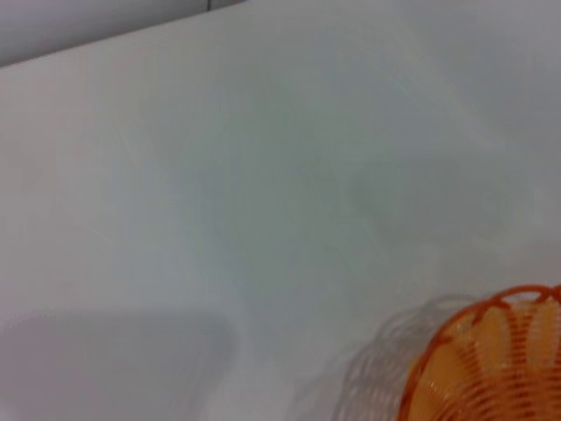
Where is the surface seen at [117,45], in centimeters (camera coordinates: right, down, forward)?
(-9.4, -10.1, 32.3)

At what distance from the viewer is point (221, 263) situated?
0.270 m

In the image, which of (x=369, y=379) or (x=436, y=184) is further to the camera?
(x=436, y=184)

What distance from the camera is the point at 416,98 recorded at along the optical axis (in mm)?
345

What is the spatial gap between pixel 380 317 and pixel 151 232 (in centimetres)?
12.4

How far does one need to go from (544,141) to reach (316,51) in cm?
15.9

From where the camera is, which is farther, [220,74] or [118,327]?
[220,74]

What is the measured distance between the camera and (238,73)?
33.0cm

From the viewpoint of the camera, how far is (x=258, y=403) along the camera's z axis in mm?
242

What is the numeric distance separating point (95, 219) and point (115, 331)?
5.8 cm

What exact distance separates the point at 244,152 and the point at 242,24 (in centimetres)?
9.9

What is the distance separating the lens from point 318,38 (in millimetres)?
355

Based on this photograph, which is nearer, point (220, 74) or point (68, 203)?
point (68, 203)

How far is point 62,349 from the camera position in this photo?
0.780 feet

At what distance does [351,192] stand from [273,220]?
0.164ft

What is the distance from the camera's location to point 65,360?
0.774 ft

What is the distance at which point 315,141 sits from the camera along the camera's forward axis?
1.035 feet

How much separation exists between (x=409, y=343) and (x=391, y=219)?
6.9 centimetres

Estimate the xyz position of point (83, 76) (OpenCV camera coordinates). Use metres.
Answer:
(-0.109, -0.078, 0.308)

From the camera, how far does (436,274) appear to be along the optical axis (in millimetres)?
289

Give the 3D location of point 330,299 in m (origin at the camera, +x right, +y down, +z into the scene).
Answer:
(0.029, 0.044, 0.271)
